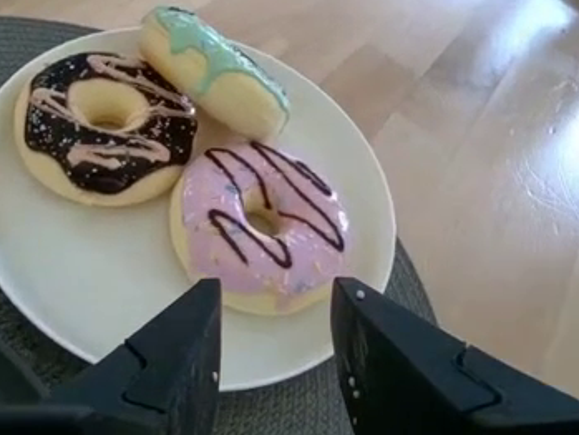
(1) how far is the green-iced long donut at pixel (216, 72) from the round white plate at pixel (67, 281) in real life
In inches, please.
Solution: Around 4.1 in, point to point.
(2) From end to end, how long is the green-iced long donut? In inches, please.
Solution: 3.1 in or so.
(3) Not the length, the width: how wide is the green-iced long donut? In inches, please.
Solution: The green-iced long donut: about 1.2 in.
